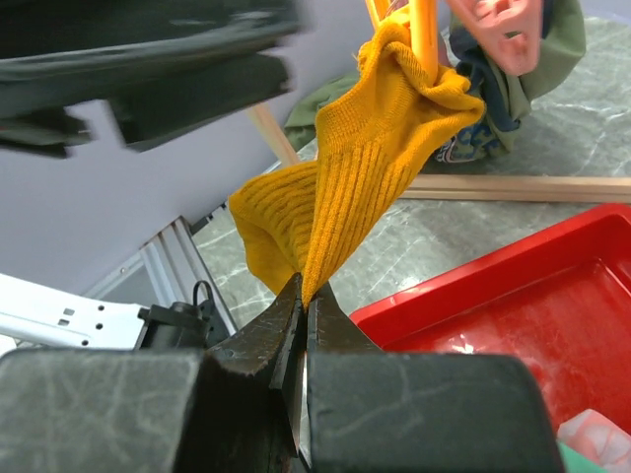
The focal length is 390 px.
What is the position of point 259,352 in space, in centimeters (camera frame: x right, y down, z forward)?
(-1.2, 2.3, 7.5)

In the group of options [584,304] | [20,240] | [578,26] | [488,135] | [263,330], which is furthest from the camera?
[20,240]

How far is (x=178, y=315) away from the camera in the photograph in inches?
15.86

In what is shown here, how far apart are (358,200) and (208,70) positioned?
3.34 inches

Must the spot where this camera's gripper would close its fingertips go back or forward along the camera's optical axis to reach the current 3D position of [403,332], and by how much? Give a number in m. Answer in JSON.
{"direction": "forward", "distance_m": 0.280}

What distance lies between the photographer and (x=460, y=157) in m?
0.50

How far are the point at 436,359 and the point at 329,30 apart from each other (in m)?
0.68

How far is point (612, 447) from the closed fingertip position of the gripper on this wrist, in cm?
28.3

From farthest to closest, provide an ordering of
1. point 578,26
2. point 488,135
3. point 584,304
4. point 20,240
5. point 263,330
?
point 20,240, point 488,135, point 584,304, point 578,26, point 263,330

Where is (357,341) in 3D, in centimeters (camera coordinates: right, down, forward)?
(0.7, 2.3, 8.2)

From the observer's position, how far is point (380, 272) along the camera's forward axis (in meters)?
0.50

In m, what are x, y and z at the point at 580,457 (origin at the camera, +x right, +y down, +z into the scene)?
(0.169, 0.147, 0.251)

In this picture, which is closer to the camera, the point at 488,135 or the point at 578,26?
the point at 578,26

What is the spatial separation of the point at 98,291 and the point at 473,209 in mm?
627

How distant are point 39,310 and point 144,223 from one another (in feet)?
1.06

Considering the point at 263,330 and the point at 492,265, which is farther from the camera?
the point at 492,265

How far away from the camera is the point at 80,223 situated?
601 millimetres

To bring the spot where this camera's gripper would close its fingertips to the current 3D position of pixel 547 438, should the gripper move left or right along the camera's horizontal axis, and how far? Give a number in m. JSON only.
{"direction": "right", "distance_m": 0.023}

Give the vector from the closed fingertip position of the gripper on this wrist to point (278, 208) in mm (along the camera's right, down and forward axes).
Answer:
(-12, -29, 4)

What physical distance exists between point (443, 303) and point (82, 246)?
0.57m

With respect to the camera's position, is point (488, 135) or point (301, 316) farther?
point (488, 135)

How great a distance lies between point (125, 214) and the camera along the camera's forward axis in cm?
63.2

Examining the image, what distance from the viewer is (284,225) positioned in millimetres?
153

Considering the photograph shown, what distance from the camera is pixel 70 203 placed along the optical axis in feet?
1.89

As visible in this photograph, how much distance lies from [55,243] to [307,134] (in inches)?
17.33

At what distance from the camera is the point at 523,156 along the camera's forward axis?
50.6cm

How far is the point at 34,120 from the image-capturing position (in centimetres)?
10.6
